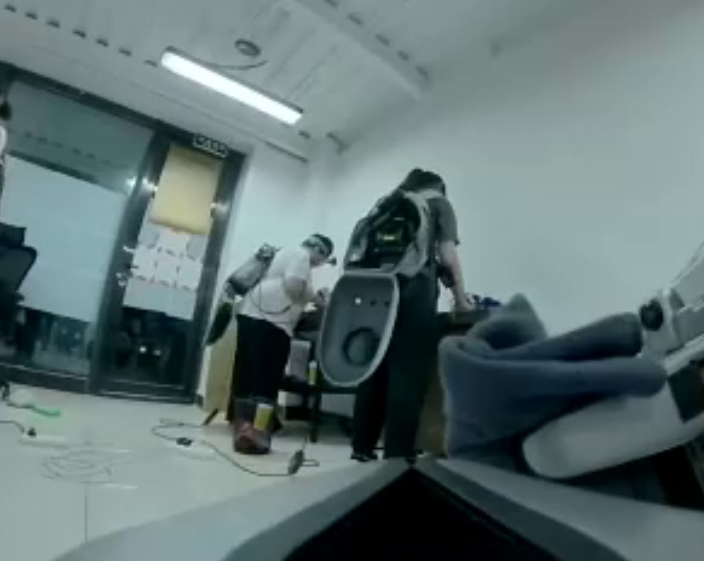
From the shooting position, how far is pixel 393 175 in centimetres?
283.7

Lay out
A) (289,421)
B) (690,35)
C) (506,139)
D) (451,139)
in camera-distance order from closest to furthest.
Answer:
(690,35) → (506,139) → (451,139) → (289,421)

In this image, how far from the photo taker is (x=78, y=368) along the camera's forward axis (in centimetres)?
262.6

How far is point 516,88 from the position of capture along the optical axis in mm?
2024

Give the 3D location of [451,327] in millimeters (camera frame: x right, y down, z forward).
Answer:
(417, 200, 1492)

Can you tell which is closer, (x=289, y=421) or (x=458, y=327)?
(x=458, y=327)

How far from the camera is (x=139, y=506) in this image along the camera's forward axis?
84.5cm

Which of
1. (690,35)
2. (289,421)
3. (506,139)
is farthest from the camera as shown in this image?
(289,421)

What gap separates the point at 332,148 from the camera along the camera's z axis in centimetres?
373.2

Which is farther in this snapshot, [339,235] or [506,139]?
[339,235]

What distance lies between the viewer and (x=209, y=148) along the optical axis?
348.8 centimetres

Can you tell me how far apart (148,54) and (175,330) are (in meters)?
2.428

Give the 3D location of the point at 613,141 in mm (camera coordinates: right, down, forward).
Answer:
(1264, -699, 1464)

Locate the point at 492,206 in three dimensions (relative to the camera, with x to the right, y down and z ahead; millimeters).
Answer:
(807, -434, 1993)

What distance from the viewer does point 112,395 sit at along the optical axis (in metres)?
2.691

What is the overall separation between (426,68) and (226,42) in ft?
5.388

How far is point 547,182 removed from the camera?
1.729 meters

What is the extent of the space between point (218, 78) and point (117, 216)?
1.504 metres

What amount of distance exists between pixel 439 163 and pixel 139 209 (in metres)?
2.604

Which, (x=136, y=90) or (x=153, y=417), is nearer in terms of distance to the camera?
(x=153, y=417)

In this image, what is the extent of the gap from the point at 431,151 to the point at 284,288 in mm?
1435

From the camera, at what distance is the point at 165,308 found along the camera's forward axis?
3102 millimetres

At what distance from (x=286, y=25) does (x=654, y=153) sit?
2.584 metres
